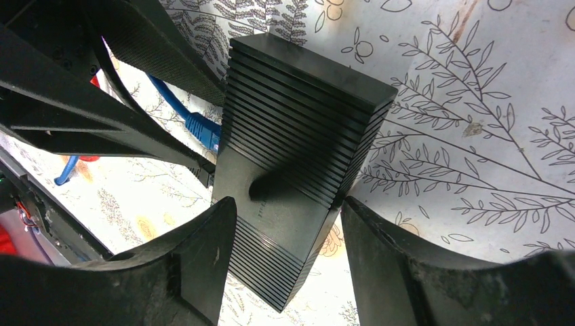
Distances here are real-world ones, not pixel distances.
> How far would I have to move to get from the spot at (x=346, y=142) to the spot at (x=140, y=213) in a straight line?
My estimate is 25.5 cm.
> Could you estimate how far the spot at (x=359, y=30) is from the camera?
It's about 11.7 cm away.
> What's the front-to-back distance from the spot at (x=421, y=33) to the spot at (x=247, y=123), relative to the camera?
Estimated 2.4 cm.
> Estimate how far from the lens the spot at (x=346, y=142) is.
10.9 cm from the camera.
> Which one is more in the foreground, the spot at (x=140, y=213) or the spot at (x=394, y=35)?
I'd say the spot at (x=394, y=35).
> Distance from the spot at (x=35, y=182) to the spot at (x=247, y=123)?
That's roughly 50.2 cm.
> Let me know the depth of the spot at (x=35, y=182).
The depth is 45.5 cm.
